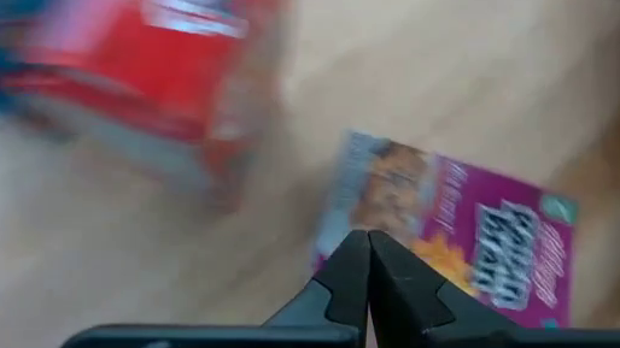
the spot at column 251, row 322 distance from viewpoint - 19.4 centimeters
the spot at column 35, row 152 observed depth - 20.2 centimeters
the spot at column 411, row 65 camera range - 23.8 centimeters
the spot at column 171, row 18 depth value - 8.9 centimeters
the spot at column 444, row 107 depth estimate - 23.4 centimeters
